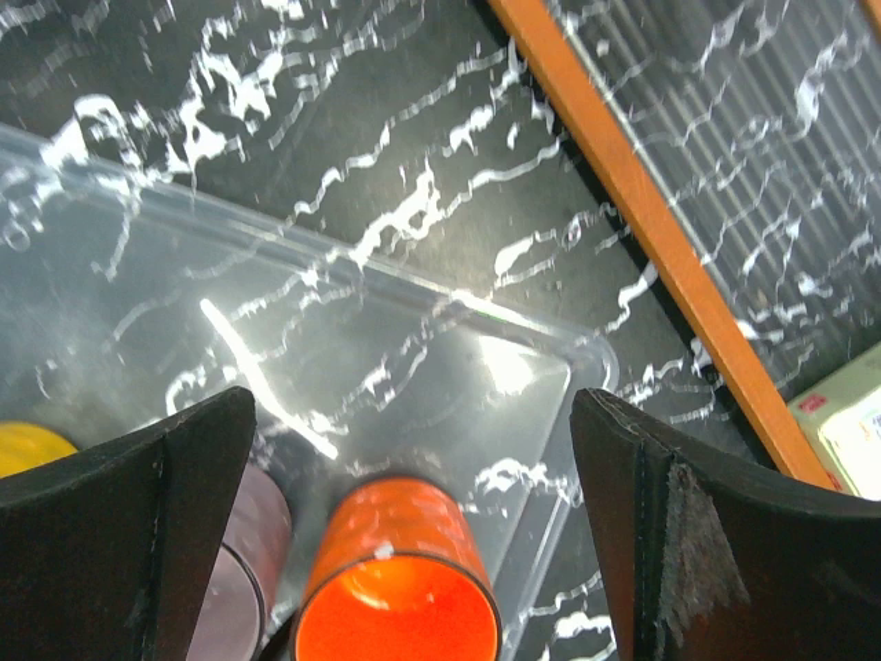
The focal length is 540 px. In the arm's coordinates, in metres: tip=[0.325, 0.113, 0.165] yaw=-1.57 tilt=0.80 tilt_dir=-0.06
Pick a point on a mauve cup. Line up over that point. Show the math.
Mauve cup: at (242, 577)
Going straight down, the gripper lands at: (403, 345)
Offset right in the picture ≈ -0.067 m
Offset up in the picture ≈ -0.086 m
Picture right, in the arm's axes = (cos(yaw), sin(yaw)) = (cos(-1.57), sin(-1.57)) = (0.001, -1.000)
Picture up, in the arm's axes = (-sin(yaw), cos(yaw)) = (1.000, 0.001)
Move = offset right × picture right + offset up × picture up = -0.067 × (0.001, -1.000) + (-0.086) × (1.000, 0.001) = (-0.086, 0.067) m
New position = tip + move = (0.325, 0.113) + (-0.086, 0.067) = (0.239, 0.180) m
Distance to move = √((-0.086)² + 0.067²) = 0.109 m
Lined up before the move (within 0.02 m)? 0.109 ≥ 0.02, so no
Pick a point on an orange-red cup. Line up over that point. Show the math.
Orange-red cup: at (399, 594)
Going straight down, the gripper lands at: (403, 345)
Offset right in the picture ≈ -0.003 m
Offset up in the picture ≈ -0.132 m
Picture right, in the arm's axes = (cos(yaw), sin(yaw)) = (cos(-1.57), sin(-1.57)) = (0.001, -1.000)
Picture up, in the arm's axes = (-sin(yaw), cos(yaw)) = (1.000, 0.001)
Move = offset right × picture right + offset up × picture up = -0.003 × (0.001, -1.000) + (-0.132) × (1.000, 0.001) = (-0.132, 0.003) m
New position = tip + move = (0.325, 0.113) + (-0.132, 0.003) = (0.193, 0.116) m
Distance to move = √((-0.132)² + 0.003²) = 0.132 m
Lined up before the move (within 0.02 m)? 0.132 ≥ 0.02, so no
